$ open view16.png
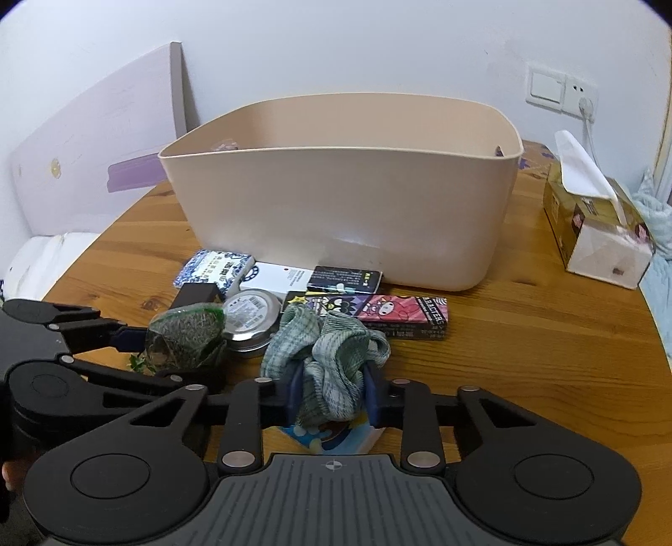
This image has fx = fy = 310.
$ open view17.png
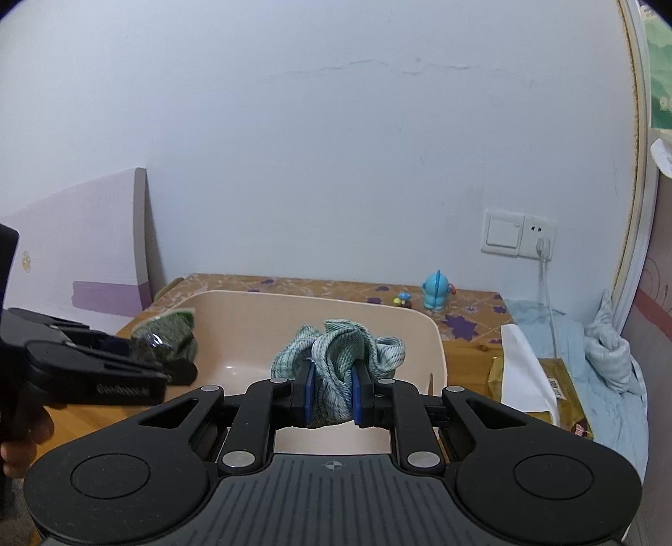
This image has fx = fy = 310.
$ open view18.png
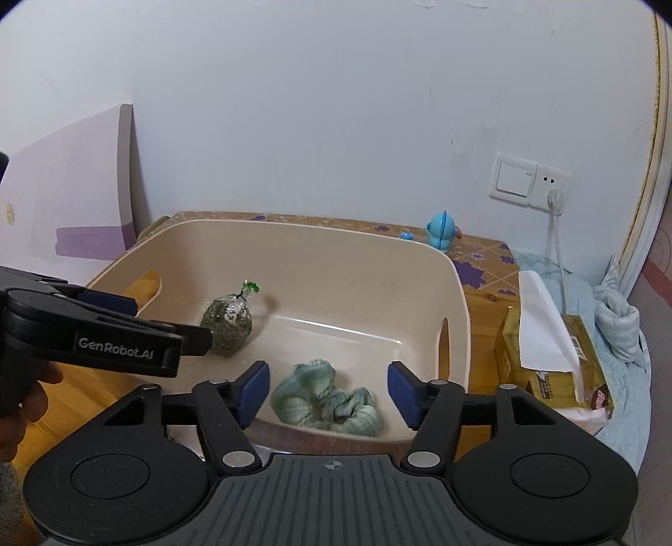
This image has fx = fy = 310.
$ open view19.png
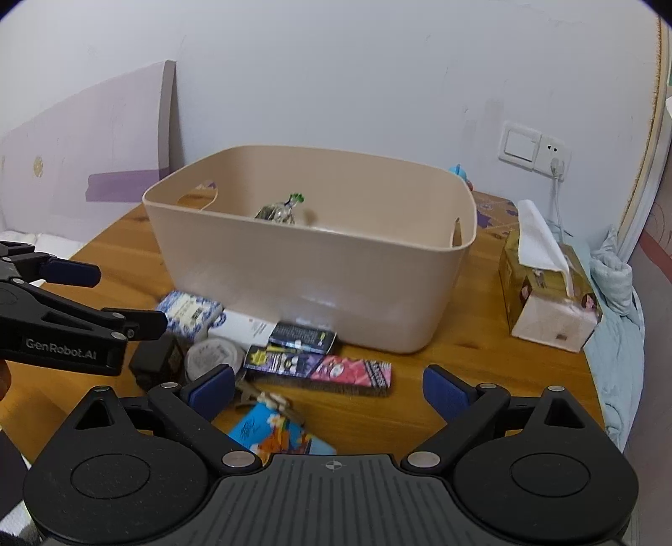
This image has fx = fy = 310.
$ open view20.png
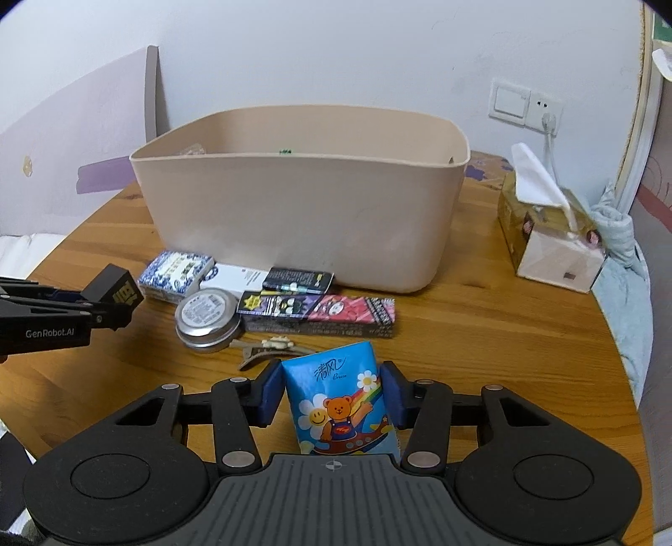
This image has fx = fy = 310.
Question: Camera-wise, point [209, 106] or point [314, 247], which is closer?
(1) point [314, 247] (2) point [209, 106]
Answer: (1) point [314, 247]

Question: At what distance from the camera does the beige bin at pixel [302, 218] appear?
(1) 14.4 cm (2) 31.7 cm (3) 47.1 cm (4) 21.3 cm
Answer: (4) 21.3 cm

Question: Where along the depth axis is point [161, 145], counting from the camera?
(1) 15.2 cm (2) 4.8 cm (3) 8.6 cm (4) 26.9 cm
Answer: (4) 26.9 cm

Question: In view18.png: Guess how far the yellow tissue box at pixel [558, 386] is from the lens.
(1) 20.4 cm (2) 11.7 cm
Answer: (1) 20.4 cm

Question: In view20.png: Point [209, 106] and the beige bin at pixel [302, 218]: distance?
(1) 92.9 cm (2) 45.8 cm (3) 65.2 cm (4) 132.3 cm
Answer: (3) 65.2 cm

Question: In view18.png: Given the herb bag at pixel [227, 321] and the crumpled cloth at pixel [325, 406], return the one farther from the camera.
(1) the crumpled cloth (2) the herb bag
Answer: (2) the herb bag

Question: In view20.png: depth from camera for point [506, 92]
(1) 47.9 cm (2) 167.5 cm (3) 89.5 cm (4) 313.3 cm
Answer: (1) 47.9 cm

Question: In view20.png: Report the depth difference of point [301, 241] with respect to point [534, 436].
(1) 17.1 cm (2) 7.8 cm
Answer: (1) 17.1 cm

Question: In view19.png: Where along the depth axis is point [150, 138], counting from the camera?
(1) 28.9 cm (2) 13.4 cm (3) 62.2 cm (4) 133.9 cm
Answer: (3) 62.2 cm

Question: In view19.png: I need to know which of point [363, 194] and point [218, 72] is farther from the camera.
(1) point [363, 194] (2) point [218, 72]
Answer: (2) point [218, 72]

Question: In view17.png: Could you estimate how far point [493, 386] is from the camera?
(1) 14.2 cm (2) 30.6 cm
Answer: (2) 30.6 cm

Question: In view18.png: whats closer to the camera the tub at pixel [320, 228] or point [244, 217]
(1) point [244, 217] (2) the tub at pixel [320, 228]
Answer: (2) the tub at pixel [320, 228]

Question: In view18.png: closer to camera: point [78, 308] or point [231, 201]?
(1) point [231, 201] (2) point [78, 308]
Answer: (2) point [78, 308]

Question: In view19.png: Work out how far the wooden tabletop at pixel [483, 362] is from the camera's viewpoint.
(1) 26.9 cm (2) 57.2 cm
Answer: (1) 26.9 cm

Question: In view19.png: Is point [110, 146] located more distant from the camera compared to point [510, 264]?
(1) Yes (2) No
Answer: (1) Yes

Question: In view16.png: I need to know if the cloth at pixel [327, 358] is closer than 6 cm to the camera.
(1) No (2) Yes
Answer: (1) No

